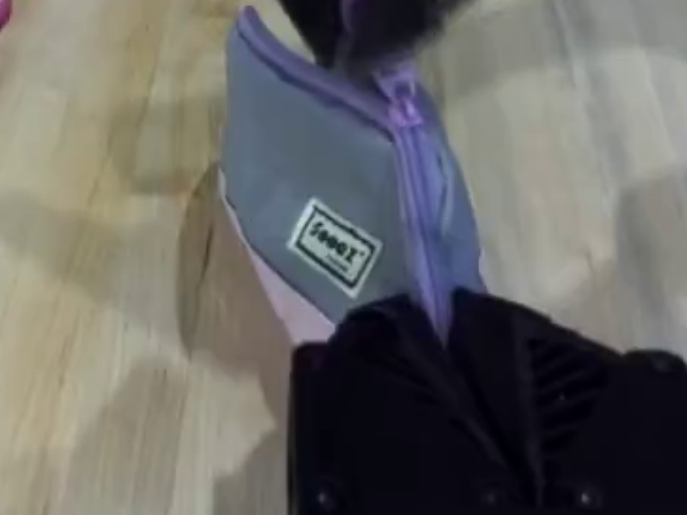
Give me the range from the camera to the white label at 332,247. Give it in m. Number only. 0.210
which one is more distant the purple zipper at 417,180 or the spot at pixel 623,254 spot at pixel 623,254
is the spot at pixel 52,38 closer than 0.3 m to the camera no
i need the depth for the spot at pixel 547,349
Give it in m. Number only. 0.174
Can you estimate how far the white label at 332,247 is from the purple zipper at 417,180 in m? Number only. 0.034
By what amount is the spot at pixel 595,165 deeper than the spot at pixel 33,226 in m? Number only. 0.093
For this image, determine the depth of the spot at pixel 180,42. Give it in m. Number only. 0.429
